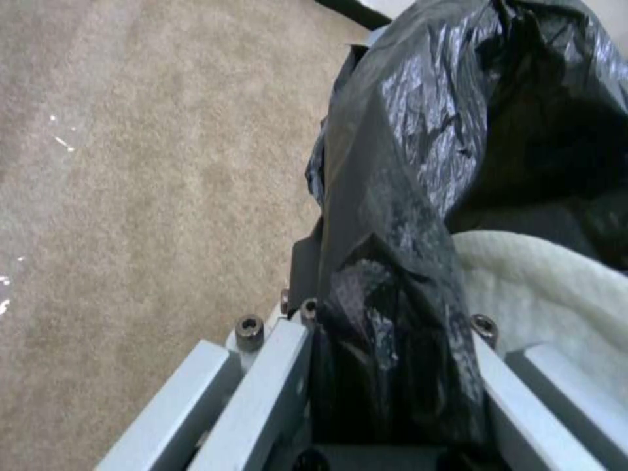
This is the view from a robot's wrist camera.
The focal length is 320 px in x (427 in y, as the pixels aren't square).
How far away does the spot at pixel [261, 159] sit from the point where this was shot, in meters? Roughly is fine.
0.58 meters
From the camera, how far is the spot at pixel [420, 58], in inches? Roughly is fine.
4 inches
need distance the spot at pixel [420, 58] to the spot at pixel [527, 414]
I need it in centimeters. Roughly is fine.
9 centimeters
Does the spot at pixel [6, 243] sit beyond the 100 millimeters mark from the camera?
yep
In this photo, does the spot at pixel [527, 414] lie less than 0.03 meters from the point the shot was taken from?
nope
